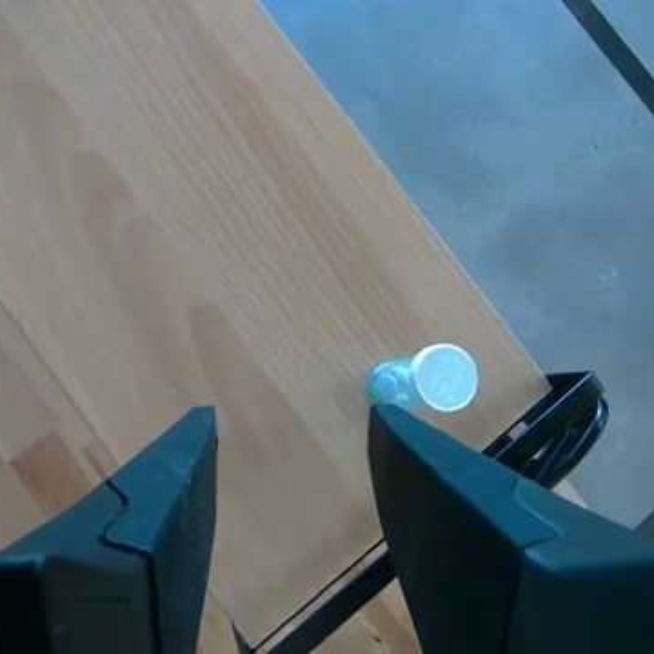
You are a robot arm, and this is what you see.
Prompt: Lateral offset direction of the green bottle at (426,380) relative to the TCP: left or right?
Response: Right

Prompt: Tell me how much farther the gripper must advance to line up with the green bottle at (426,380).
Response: 0.110 m

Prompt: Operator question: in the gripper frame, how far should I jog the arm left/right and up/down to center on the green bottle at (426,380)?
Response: 0.058 m right, then 0.042 m down

